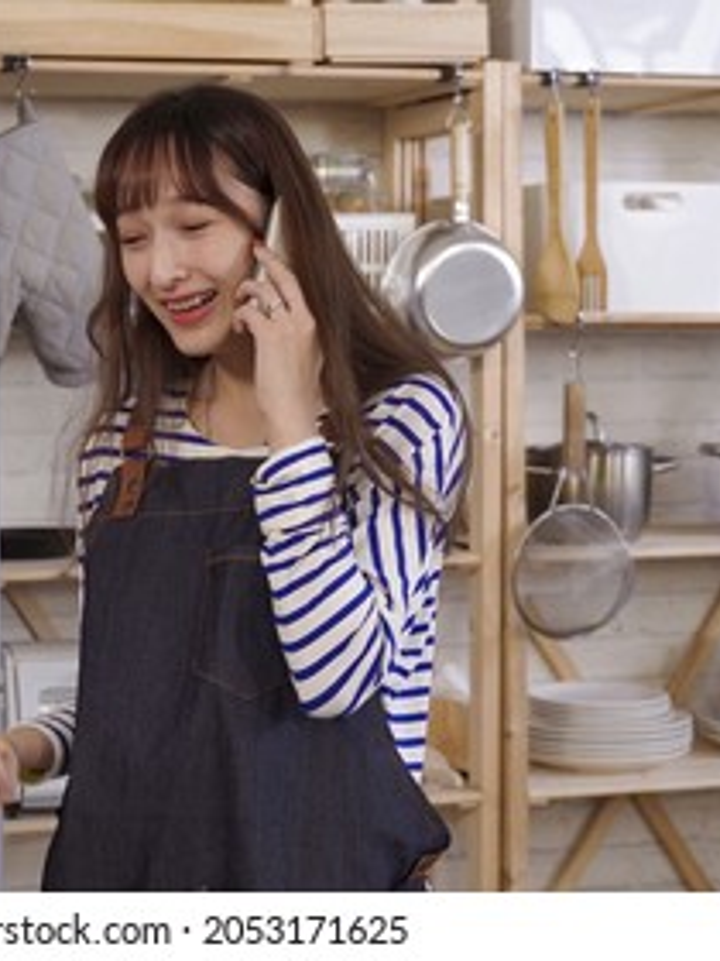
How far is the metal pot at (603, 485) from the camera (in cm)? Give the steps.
Opposite edges: (527, 448), (651, 511)
True span across the view ≈ 21.5 cm
Span in the image = √((651 − 527)² + (511 − 448)²) = 139 px
Focal length ≈ 2170 px
Distance = focal length × true span ÷ span in the image = 2170 × 21.5 ÷ 139 = 335.6 cm
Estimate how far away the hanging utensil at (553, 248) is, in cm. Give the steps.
Opposite edges: (555, 73), (555, 325)
True span across the view ≈ 37.8 cm
Span in the image = 325 − 73 = 252 px
Distance = focal length × true span ÷ span in the image = 2170 × 37.8 ÷ 252 = 325.5 cm
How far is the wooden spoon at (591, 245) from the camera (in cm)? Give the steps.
Opposite edges: (585, 75), (594, 314)
True span across the view ≈ 36.2 cm
Span in the image = √((594 − 585)² + (314 − 75)²) = 239 px
Distance = focal length × true span ÷ span in the image = 2170 × 36.2 ÷ 239 = 328.7 cm
